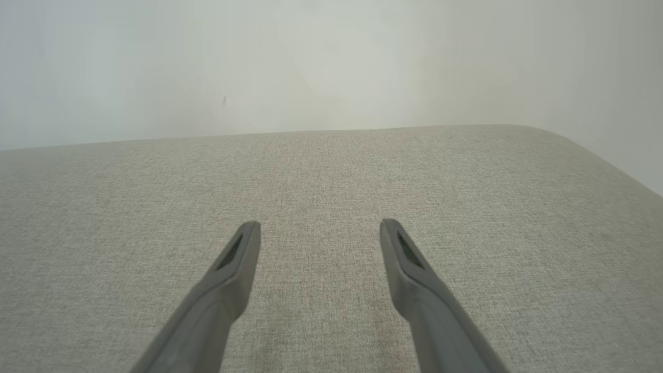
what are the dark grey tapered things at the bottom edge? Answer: the gripper's fingers
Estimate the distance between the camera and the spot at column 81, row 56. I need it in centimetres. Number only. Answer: 45.6
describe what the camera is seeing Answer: Two dark grey gripper fingers reach over an empty beige-grey textured surface, with a pale wall behind it.
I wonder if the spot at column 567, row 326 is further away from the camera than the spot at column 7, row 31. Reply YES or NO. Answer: NO
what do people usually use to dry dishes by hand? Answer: a dish towel
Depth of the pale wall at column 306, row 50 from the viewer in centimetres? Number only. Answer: 46.5
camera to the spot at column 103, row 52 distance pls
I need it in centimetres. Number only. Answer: 45.5
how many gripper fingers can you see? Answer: two
